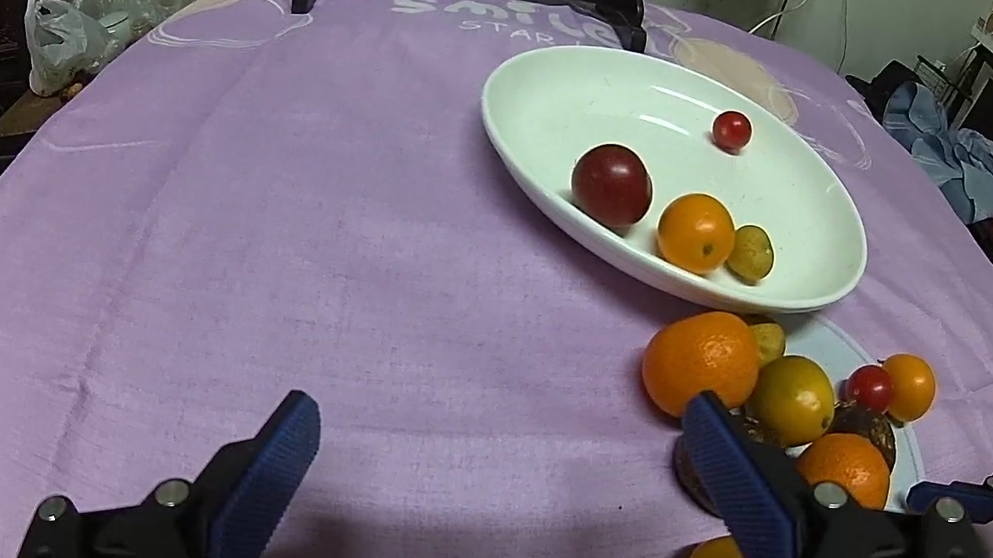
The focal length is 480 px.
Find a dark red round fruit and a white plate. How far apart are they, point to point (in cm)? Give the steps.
Dark red round fruit: at (610, 178), depth ≈ 21.1 cm
White plate: at (554, 103), depth ≈ 30.9 cm
Offset in the image plane ≈ 6.9 cm
Depth offset = 30.9 − 21.1 = 9.8 cm
Distance = √(offset in the image plane² + depth offset²) = √(6.9² + 9.8²) = 12.0 cm
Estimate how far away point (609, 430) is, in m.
0.17
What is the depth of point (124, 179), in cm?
19.0
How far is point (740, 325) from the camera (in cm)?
16.2
